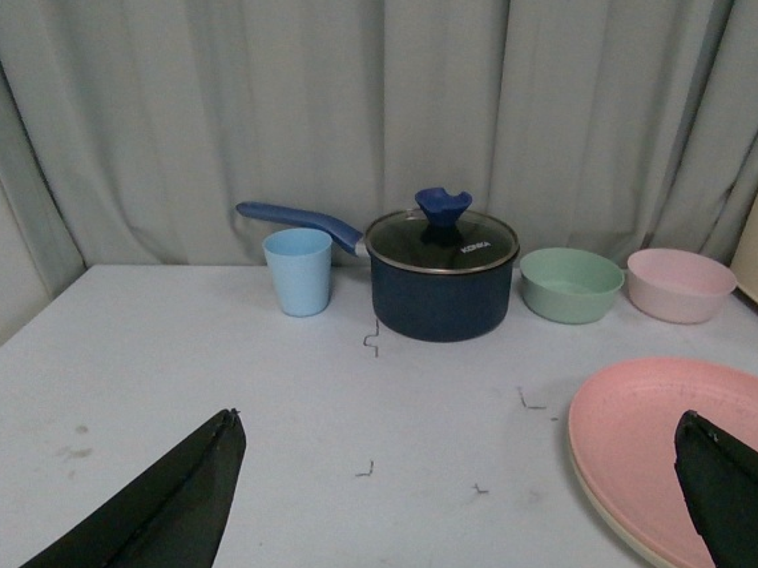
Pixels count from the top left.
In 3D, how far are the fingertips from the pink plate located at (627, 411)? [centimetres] 40.7
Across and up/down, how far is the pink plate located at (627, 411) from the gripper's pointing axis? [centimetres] 18.7 to the right; 24.0 down
